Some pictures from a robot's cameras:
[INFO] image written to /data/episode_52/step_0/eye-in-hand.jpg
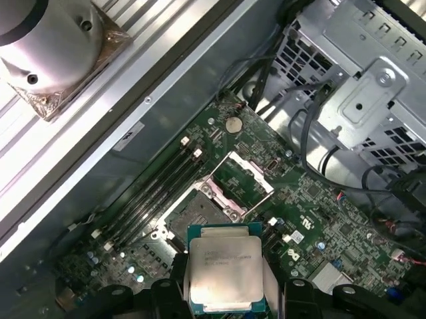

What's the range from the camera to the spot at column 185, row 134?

Approximately 321 millimetres.

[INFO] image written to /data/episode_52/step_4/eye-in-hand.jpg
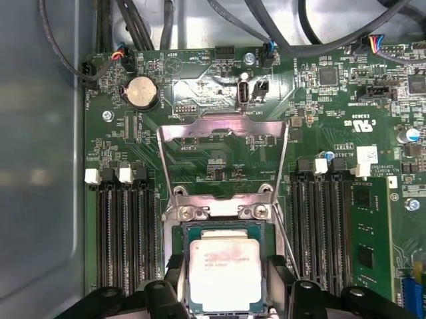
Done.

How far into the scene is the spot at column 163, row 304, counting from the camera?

Approximately 92 millimetres.

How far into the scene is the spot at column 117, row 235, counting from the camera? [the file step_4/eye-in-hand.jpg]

Approximately 167 millimetres.

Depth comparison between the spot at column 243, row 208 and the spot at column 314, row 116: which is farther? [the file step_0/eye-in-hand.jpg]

The spot at column 243, row 208.

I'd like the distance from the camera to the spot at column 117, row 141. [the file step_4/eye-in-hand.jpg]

Approximately 173 millimetres.

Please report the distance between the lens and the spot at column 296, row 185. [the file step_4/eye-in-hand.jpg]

Approximately 167 millimetres.

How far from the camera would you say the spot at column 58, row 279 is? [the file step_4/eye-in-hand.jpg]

Approximately 146 millimetres.

